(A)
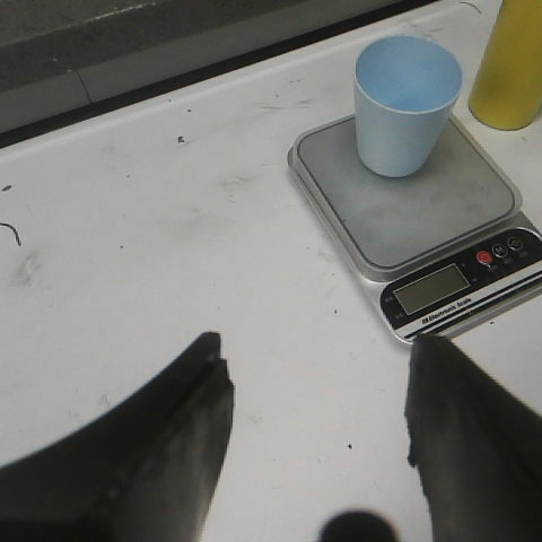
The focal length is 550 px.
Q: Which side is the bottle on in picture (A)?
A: right
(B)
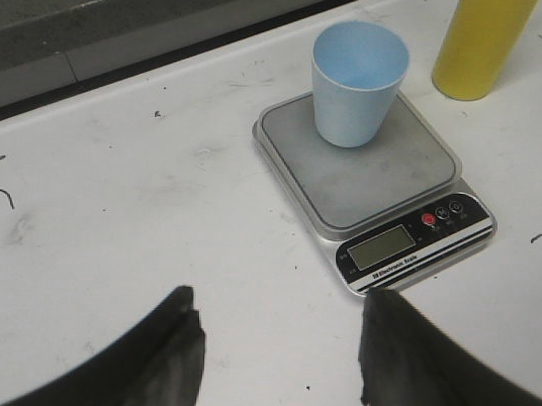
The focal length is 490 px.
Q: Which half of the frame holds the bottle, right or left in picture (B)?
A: right
